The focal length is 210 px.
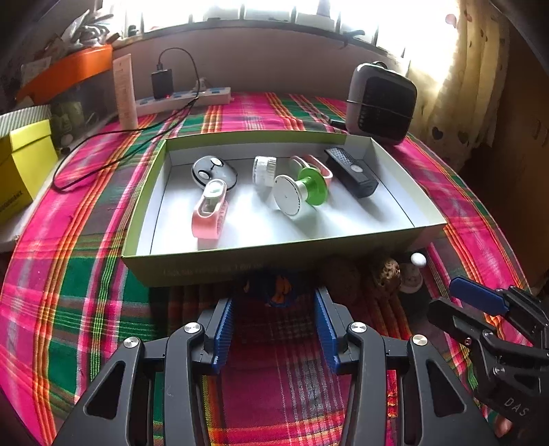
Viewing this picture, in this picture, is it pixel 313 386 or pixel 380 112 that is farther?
pixel 380 112

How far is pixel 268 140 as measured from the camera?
210mm

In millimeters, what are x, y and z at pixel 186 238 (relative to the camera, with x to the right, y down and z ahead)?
(-65, 4, 147)

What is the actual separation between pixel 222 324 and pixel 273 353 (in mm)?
41

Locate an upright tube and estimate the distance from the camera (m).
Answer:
[125, 92], 0.226 m

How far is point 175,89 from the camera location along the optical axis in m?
0.432

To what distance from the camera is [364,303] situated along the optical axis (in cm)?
12.9

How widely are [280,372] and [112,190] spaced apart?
0.769ft

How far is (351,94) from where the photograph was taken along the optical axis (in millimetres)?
263

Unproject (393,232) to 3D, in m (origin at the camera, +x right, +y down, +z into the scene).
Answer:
(0.079, 0.000, 0.124)

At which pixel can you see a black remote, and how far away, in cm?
(353, 172), 18.8 cm

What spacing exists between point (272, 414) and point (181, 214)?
0.514 feet

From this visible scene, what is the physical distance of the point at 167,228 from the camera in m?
0.151

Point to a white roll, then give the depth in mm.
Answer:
[263, 169], 172 mm

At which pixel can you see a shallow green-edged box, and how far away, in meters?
(275, 264), 0.121 meters

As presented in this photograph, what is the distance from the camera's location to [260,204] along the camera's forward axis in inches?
6.97

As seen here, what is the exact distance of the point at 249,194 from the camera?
184mm

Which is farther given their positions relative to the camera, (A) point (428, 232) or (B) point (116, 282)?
(A) point (428, 232)

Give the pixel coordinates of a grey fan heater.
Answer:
[381, 103]

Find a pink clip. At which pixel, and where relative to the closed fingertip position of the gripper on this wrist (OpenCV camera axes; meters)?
(209, 212), offset (-0.045, -0.049, 0.012)

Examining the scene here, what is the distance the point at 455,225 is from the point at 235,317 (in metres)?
0.272

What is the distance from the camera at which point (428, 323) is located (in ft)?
0.388
